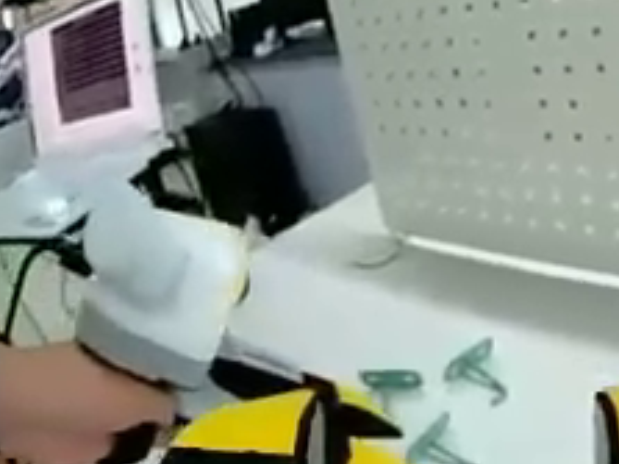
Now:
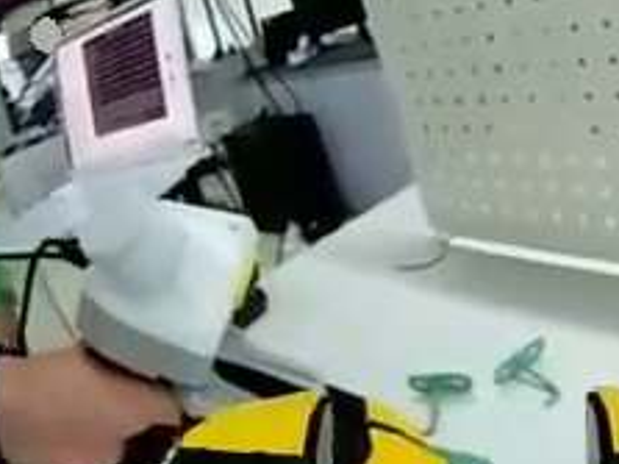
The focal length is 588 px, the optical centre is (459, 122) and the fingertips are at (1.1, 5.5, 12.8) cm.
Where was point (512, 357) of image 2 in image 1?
[461, 355]
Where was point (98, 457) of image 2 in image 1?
[85, 450]
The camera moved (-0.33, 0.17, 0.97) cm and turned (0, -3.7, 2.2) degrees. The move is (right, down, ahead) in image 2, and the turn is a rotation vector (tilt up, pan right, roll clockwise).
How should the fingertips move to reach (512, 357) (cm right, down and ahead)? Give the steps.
In image 1: (461, 355)
Lens distortion: too large to triangulate
Depth: about 36.9 cm
Right of the camera: about 3.5 cm
Down from the camera: about 15.6 cm
Offset = (right, down, depth) - fingertips = (3.5, 15.6, 36.9) - (1.1, 5.5, 12.8) = (2.4, 10.1, 24.1) cm
If I closed now, would that point be between the fingertips? no
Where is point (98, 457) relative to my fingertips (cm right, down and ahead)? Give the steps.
In image 1: (85, 450)
Lens distortion: too large to triangulate
Depth: about 19.9 cm
Right of the camera: about -16.5 cm
Down from the camera: about 15.3 cm
Offset = (right, down, depth) - fingertips = (-16.5, 15.3, 19.9) - (1.1, 5.5, 12.8) = (-17.6, 9.8, 7.1) cm
If I closed now, would that point be between the fingertips? no
